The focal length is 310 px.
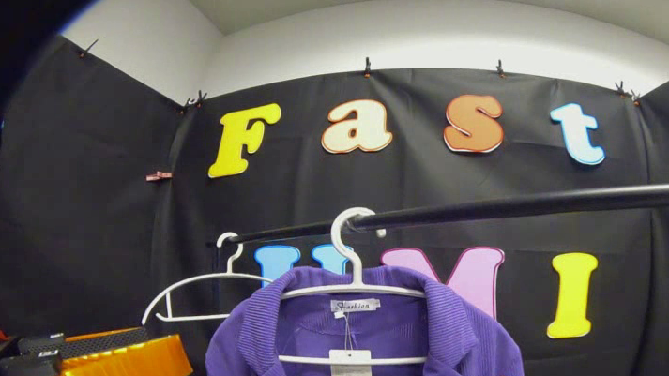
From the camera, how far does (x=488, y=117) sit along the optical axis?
88.0 cm

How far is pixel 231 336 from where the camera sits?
285 mm

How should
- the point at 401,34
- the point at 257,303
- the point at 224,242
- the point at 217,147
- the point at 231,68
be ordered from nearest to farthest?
the point at 257,303, the point at 224,242, the point at 217,147, the point at 401,34, the point at 231,68

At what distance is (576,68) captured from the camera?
40.47 inches

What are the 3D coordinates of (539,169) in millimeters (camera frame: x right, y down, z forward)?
(620, -96, 771)

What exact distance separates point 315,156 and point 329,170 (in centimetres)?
8.0

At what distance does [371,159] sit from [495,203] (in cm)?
72.4

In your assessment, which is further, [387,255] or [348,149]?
[348,149]

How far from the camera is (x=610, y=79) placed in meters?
0.945

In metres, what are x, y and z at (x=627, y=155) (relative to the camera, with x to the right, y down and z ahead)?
(1.024, -0.219, 0.703)

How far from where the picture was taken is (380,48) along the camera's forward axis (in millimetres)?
1424

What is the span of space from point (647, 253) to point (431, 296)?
0.955 metres

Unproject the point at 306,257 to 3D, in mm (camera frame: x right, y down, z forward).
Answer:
(-88, 226, 863)

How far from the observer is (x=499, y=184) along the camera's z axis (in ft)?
2.587

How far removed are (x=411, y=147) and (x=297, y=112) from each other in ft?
1.444

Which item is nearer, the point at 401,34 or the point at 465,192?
the point at 465,192

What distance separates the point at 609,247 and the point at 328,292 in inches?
34.96

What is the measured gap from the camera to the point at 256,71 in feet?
5.288

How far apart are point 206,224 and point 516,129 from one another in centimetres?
110.6

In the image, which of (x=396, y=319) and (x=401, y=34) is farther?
(x=401, y=34)

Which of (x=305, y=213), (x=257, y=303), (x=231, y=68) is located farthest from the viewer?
(x=231, y=68)

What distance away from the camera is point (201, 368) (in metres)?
0.865

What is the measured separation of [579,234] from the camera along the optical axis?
0.654 m
